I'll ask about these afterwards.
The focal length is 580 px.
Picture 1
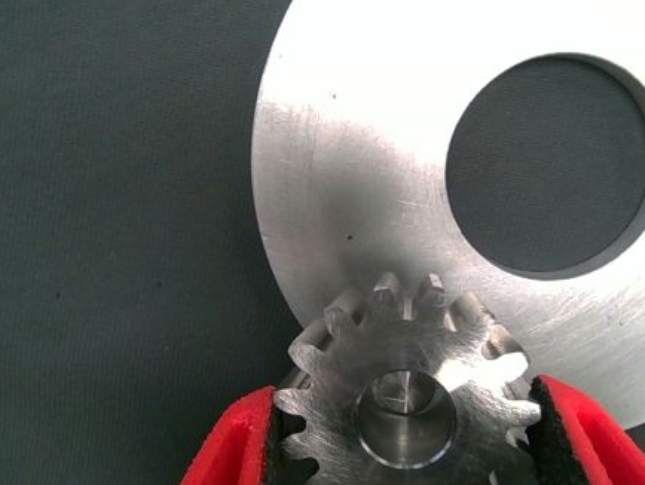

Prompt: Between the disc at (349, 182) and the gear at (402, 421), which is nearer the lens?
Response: gear

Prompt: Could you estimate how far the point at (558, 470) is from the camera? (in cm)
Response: 7.8

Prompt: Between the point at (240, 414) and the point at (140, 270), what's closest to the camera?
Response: point at (240, 414)

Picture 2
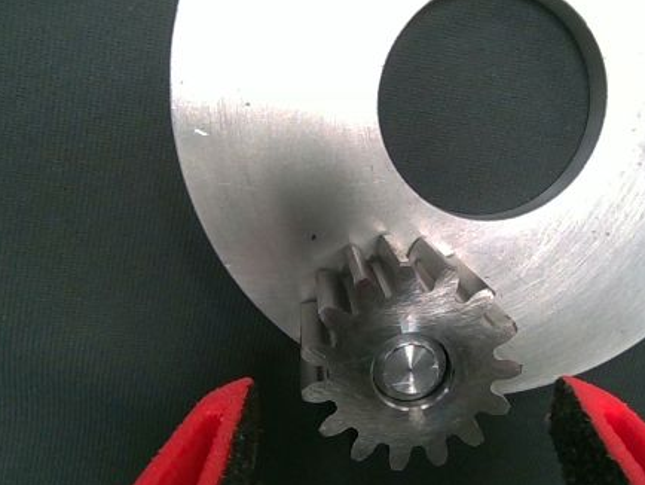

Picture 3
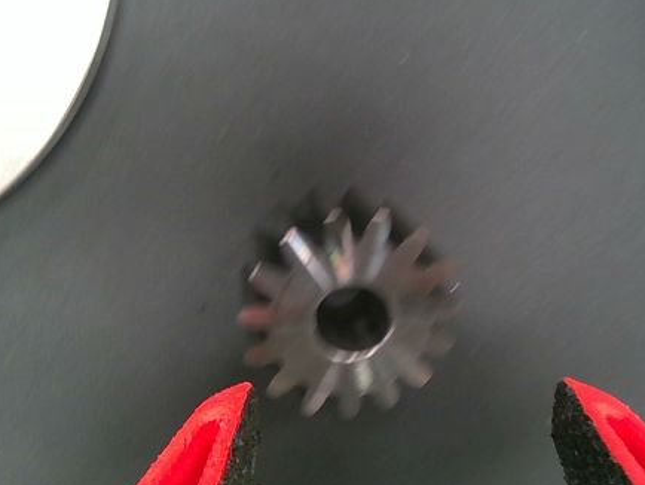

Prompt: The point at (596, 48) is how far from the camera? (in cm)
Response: 12.8

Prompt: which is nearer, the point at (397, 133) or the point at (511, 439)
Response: point at (397, 133)

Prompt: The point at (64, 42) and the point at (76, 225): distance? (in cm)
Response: 3.6

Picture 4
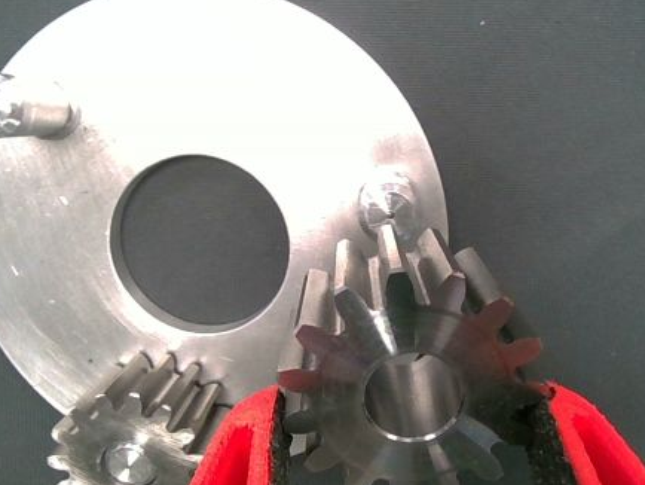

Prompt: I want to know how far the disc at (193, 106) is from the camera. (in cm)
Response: 16.0

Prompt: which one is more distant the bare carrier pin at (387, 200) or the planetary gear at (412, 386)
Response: bare carrier pin

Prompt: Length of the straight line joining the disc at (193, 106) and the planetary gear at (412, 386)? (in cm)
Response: 10.4

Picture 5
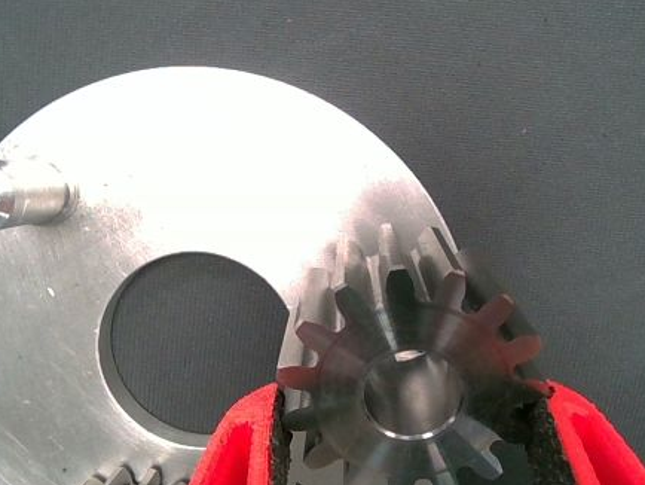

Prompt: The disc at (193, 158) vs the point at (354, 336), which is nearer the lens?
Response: point at (354, 336)

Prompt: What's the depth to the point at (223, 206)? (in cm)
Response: 14.3

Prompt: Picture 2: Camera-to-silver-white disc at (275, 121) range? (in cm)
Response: 12.5

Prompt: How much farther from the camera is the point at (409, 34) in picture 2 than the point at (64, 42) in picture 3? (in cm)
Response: 2.4

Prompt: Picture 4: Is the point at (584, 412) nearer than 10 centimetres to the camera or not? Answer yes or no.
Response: yes

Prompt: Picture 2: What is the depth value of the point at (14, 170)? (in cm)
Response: 13.2

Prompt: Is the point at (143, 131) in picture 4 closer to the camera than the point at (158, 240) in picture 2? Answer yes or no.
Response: no

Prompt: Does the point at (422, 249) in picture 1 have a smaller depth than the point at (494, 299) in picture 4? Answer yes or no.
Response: no

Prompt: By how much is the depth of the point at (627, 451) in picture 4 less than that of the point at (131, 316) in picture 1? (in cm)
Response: 7.5

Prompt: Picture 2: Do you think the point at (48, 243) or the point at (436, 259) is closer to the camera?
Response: point at (436, 259)

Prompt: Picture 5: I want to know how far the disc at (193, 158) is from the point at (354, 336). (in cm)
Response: 7.5

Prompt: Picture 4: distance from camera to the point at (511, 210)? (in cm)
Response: 16.4

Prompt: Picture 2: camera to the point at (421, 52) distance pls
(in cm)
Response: 12.8

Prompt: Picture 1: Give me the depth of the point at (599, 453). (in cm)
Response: 7.7

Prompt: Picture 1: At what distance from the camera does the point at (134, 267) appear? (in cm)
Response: 14.4

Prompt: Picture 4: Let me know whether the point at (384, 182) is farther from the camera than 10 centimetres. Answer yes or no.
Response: yes

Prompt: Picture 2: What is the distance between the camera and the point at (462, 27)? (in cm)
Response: 12.7

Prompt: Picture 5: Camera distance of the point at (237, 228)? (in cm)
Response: 14.4

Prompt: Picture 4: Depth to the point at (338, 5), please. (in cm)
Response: 15.8

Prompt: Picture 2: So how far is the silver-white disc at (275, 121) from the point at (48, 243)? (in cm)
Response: 6.0

